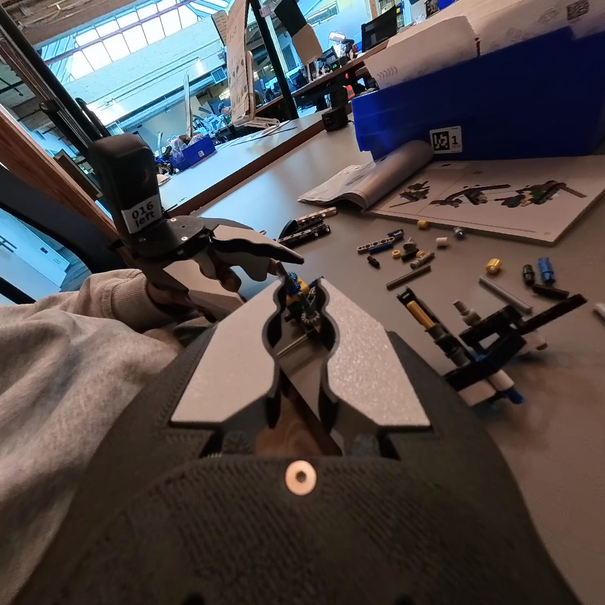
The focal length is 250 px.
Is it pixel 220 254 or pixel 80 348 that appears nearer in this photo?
pixel 80 348

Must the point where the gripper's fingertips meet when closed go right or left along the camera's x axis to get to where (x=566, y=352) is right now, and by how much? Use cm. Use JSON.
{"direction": "right", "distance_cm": 13.8}

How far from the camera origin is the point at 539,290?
0.518 feet

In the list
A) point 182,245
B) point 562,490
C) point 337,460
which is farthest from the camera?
point 182,245

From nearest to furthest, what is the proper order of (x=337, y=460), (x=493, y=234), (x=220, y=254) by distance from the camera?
(x=337, y=460) → (x=493, y=234) → (x=220, y=254)

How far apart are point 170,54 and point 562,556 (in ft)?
23.085

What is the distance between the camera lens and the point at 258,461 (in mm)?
52

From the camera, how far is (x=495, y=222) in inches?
8.51

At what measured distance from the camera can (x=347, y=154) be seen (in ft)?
1.815

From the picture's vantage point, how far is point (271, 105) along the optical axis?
3.938 metres

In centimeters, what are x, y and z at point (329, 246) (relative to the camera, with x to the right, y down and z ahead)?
(3.2, -6.7, 30.6)

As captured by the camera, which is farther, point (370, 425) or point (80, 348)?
point (80, 348)

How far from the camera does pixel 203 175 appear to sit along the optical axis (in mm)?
1081

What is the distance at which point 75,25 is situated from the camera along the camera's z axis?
3.895m

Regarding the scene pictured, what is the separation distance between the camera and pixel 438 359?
15.6 centimetres

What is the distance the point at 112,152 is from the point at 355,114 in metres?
0.341

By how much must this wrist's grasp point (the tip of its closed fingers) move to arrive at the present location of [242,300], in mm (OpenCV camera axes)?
(-49, 13, 52)

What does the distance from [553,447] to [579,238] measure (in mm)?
153

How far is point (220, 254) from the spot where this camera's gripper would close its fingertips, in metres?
0.158

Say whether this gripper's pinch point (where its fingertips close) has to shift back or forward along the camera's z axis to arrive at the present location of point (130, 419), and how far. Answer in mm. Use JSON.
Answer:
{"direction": "back", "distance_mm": 88}

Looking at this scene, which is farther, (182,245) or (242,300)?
(182,245)

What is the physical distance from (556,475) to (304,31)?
10.703 feet

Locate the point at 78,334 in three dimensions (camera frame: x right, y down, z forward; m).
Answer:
(-0.174, 0.025, 0.197)

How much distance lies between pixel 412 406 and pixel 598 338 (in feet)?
0.455

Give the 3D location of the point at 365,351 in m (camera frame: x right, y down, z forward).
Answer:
(0.021, 0.016, 0.085)

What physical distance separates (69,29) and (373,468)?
6.721 m

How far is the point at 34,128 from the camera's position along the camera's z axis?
15.548ft
